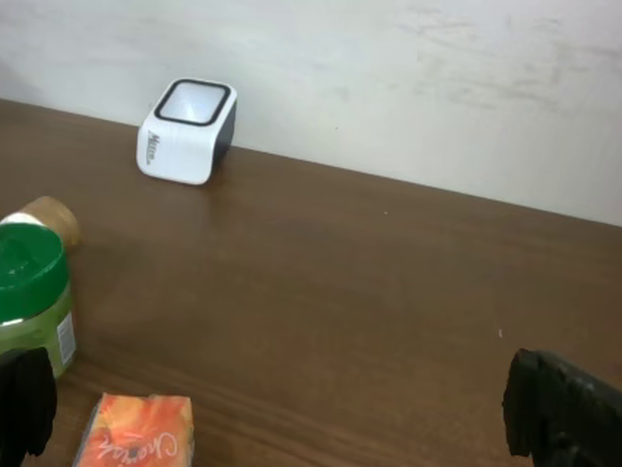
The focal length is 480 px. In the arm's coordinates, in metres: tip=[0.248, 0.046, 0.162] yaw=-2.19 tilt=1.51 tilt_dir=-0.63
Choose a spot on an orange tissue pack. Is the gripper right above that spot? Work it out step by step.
Orange tissue pack: pixel (138, 435)
Spot straight below the gripper: below the image
Gap right in the image ≈ -0.053 m
Gap up in the image ≈ 0.089 m
Image right, in the arm's axes = (cos(yaw), sin(yaw)) = (cos(-2.19), sin(-2.19)) = (-0.580, -0.814)
Image up, in the arm's axes = (-sin(yaw), cos(yaw)) = (0.814, -0.580)
Move = gap right × image right + gap up × image up = -0.053 × (-0.580, -0.814) + 0.089 × (0.814, -0.580) = (0.103, -0.008) m
Target = tip + move = (0.248, 0.046) + (0.103, -0.008) = (0.351, 0.038) m
Length of the move = √(0.103² + (-0.008)²) = 0.103 m
Lined up (within 0.02 m)? 0.103 ≥ 0.02, so no
